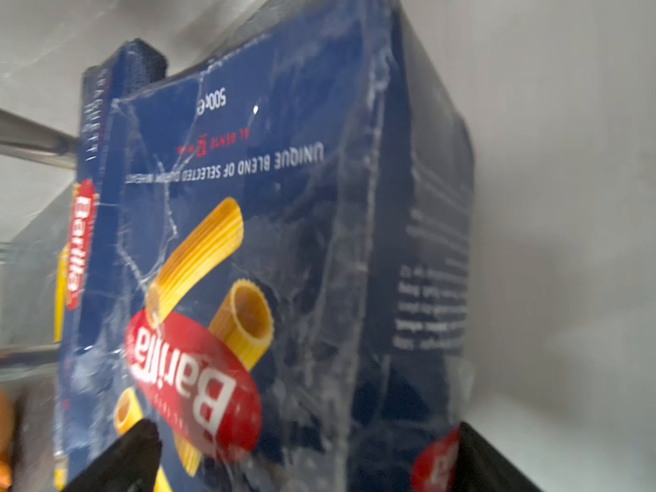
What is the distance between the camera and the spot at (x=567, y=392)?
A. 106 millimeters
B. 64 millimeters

A.

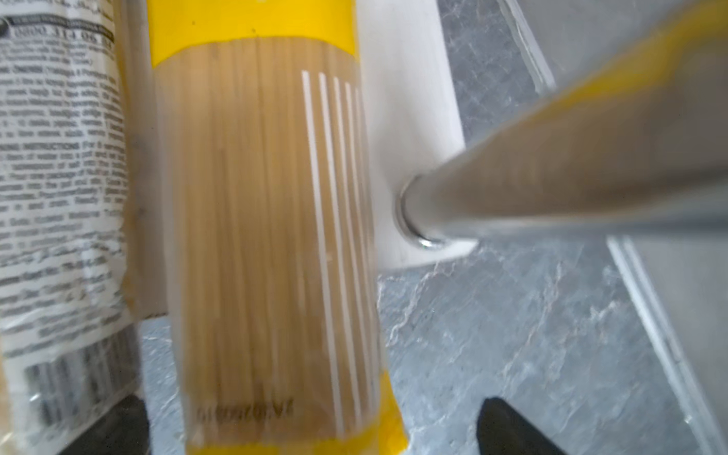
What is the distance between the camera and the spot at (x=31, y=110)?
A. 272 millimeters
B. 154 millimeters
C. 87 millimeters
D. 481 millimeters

C.

